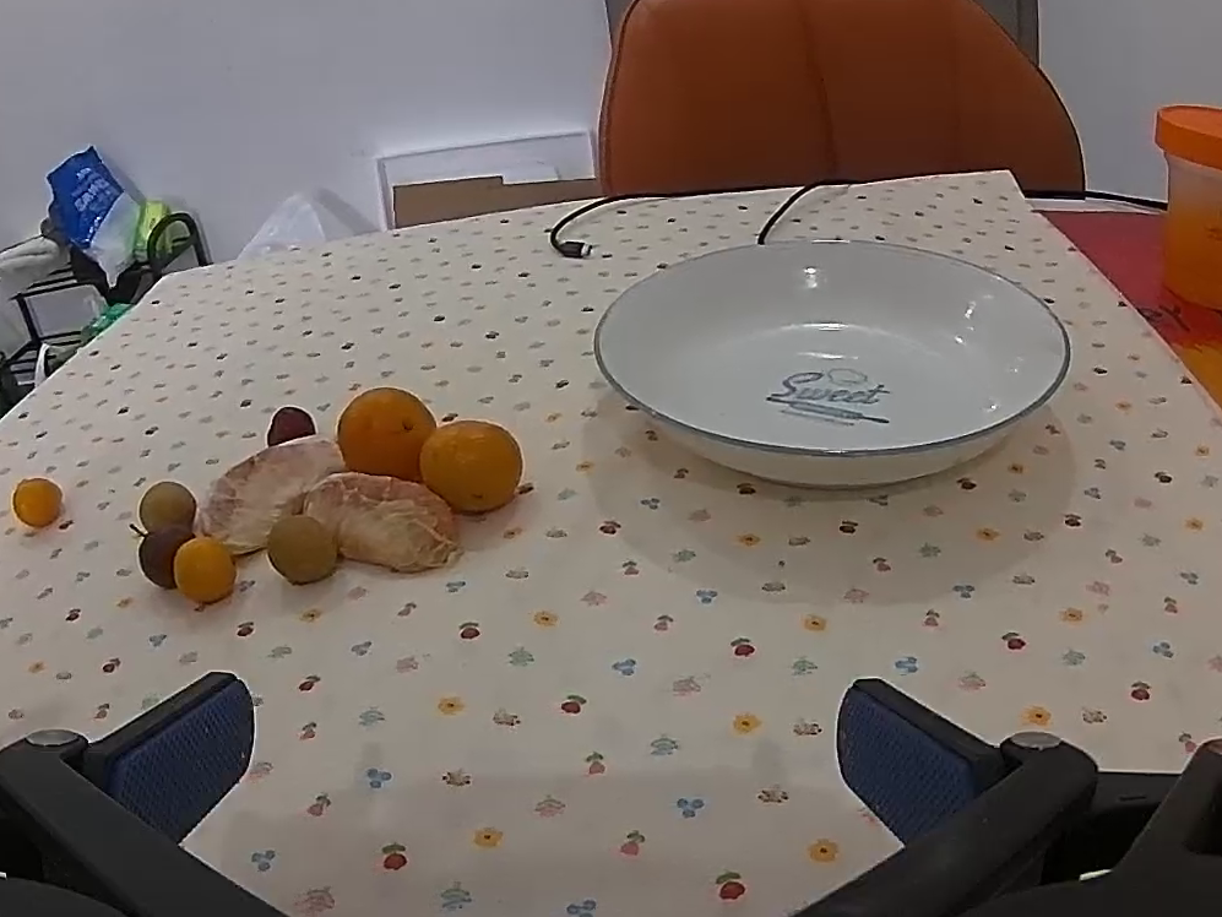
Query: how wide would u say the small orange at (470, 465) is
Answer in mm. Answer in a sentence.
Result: The breadth of the small orange at (470, 465) is about 40 millimeters.
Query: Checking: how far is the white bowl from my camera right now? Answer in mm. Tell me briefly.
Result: The camera depth at the white bowl is 417 millimeters.
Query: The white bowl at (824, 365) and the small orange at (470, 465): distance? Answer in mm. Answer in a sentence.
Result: The straight-line distance between the white bowl at (824, 365) and the small orange at (470, 465) is 180 millimeters.
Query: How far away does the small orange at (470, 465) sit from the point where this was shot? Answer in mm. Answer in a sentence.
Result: Measured from the camera, the small orange at (470, 465) is 351 millimeters away.
